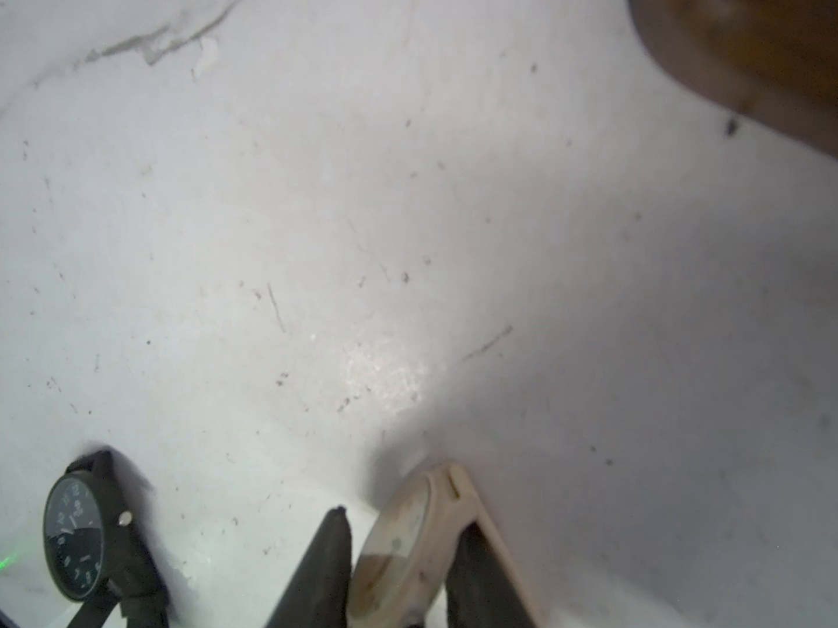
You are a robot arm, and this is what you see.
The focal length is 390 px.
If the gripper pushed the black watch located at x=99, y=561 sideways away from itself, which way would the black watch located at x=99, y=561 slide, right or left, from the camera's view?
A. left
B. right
A
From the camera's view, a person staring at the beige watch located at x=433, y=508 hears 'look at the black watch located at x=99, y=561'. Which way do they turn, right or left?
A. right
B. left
B
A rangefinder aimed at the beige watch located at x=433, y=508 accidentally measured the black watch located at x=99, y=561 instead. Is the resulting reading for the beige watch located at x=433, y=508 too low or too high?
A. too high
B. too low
A
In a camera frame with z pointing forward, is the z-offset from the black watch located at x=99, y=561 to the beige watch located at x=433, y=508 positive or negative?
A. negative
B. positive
A
